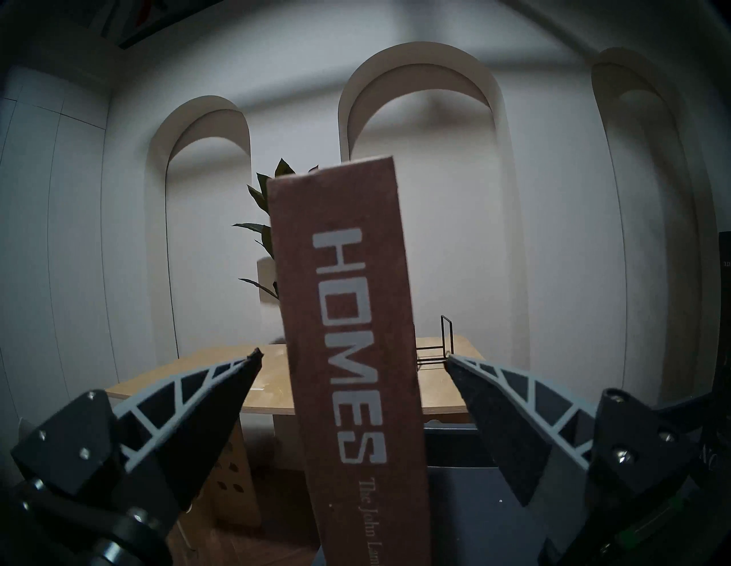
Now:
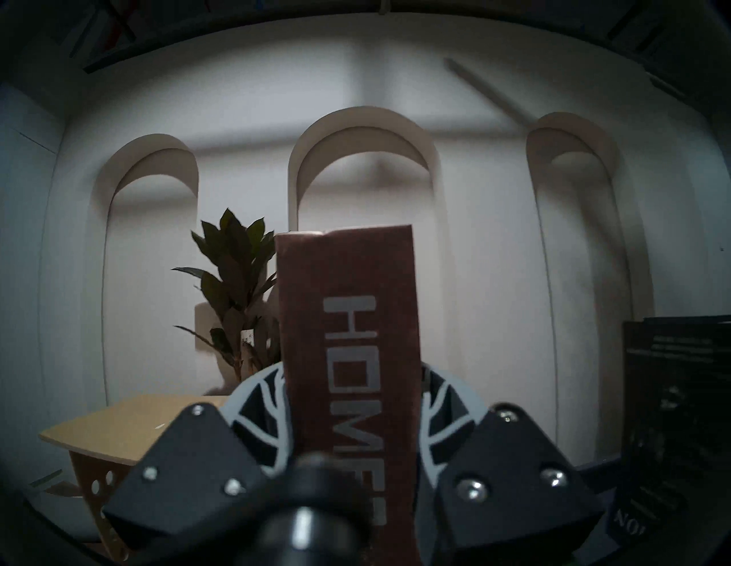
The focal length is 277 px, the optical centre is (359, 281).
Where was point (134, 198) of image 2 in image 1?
[188, 163]
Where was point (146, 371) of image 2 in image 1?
[214, 326]
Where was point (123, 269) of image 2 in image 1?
[185, 232]
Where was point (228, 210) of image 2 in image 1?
[282, 161]
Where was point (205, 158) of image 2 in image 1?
[254, 115]
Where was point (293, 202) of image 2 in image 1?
[346, 149]
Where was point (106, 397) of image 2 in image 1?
[177, 353]
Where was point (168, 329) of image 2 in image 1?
[235, 284]
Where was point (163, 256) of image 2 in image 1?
[223, 216]
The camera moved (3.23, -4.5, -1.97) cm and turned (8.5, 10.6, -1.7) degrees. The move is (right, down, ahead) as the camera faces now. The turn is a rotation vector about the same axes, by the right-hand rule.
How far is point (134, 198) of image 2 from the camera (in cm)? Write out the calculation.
In image 1: (188, 163)
Lens distortion: too large to triangulate
Depth by eye ≈ 157.6 cm
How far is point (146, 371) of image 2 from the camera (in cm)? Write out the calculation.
In image 1: (214, 326)
Lens distortion: too large to triangulate
Depth by eye ≈ 145.9 cm
